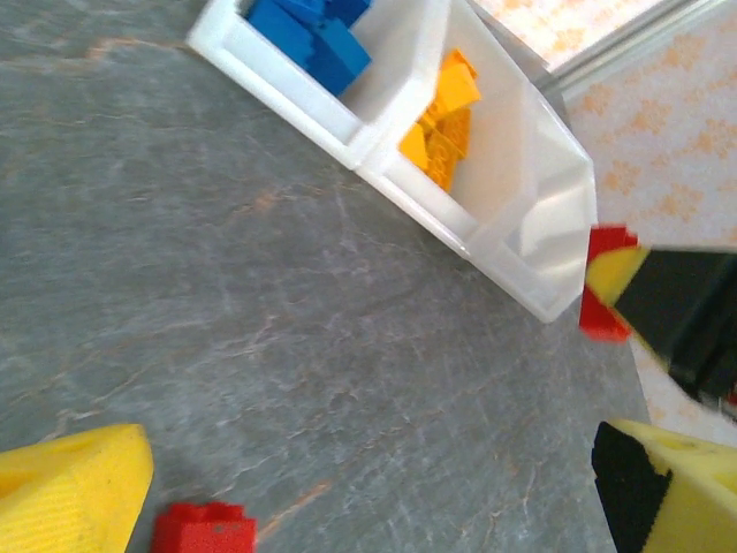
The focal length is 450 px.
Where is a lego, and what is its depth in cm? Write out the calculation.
Pixel: (213, 527)
Edges: (154, 527), (256, 527)
Size in the image = 256 − 154 = 102 px
Physical size ≈ 4.2 cm
Distance = focal length × physical size ÷ size in the image = 450 × 4.2 ÷ 102 = 18.5 cm
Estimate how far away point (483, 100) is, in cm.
42.2
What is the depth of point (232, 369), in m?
0.233
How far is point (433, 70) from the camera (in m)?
0.295
